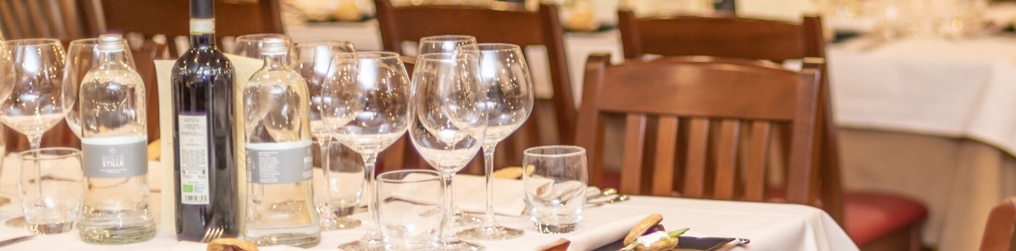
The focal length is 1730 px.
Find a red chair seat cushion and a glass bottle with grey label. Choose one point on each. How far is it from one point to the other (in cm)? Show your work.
Red chair seat cushion: at (879, 214), depth ≈ 341.8 cm
Glass bottle with grey label: at (115, 150), depth ≈ 218.5 cm
Offset across the image ≈ 124.0 cm
Depth offset = 341.8 − 218.5 = 123.3 cm
Distance = √(offset across the image² + depth offset²) = √(124.0² + 123.3²) = 174.9 cm
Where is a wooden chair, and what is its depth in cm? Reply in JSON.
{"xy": [701, 108], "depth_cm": 267.5}
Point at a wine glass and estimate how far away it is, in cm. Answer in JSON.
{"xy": [500, 117], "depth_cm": 220.9}
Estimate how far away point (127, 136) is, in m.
2.208
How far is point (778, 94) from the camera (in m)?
2.601
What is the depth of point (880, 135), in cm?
385.2
